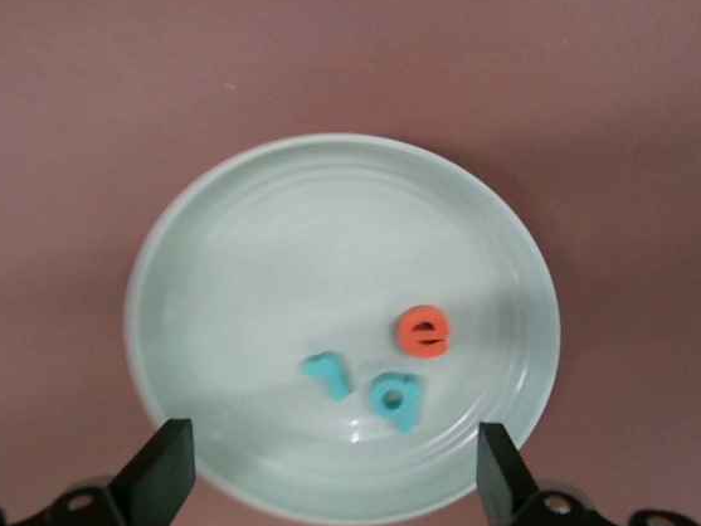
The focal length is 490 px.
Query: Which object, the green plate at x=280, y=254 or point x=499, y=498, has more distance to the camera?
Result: The green plate at x=280, y=254
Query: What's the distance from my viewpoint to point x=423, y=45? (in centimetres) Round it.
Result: 21 centimetres
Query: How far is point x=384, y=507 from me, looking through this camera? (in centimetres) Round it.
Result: 26 centimetres
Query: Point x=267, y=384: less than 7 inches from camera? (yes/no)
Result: No
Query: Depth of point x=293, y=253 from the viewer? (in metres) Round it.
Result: 0.24 metres
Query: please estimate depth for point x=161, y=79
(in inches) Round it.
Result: 9 inches
